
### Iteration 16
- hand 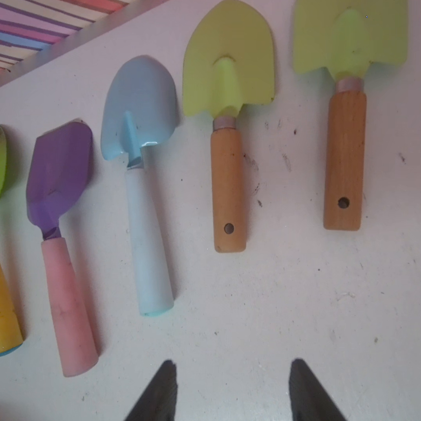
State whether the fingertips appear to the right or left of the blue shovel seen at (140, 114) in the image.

right

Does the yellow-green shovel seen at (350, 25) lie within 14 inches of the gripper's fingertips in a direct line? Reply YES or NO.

YES

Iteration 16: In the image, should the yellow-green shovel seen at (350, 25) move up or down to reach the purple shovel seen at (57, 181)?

down


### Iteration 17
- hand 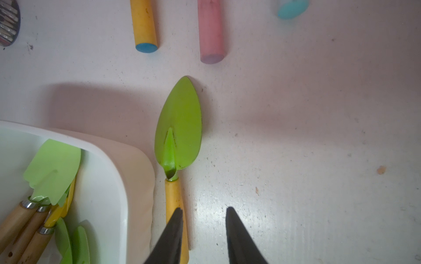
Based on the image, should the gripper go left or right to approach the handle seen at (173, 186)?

left

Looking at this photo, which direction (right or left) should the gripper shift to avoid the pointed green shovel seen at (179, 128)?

right

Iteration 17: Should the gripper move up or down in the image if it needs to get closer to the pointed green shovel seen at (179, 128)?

up

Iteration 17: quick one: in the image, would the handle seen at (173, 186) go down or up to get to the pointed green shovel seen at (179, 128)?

up

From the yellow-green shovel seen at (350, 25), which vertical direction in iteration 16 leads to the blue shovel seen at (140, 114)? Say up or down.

down

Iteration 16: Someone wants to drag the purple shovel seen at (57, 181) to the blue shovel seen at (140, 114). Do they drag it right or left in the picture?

right

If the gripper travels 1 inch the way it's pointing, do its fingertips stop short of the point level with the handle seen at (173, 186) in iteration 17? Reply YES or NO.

YES

